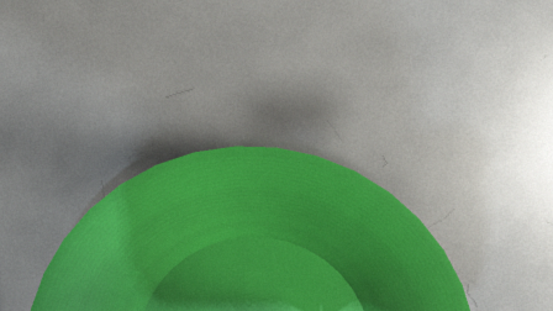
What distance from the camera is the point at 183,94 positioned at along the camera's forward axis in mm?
140

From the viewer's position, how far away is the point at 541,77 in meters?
0.134

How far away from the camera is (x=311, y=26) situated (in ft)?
0.446

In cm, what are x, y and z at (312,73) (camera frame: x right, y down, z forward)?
(1.3, -2.9, 13.8)

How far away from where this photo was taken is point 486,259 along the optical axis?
142mm

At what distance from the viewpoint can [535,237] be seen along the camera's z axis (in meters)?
0.141

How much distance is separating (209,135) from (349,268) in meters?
0.067

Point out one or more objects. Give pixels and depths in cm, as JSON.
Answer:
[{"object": "plate", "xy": [247, 267], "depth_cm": 14.2}]

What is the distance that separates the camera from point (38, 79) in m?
0.142

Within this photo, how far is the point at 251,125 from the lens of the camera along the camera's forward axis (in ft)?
0.461

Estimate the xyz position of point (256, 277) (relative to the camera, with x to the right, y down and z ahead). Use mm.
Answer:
(-7, 42, 142)

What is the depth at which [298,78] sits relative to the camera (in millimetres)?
138
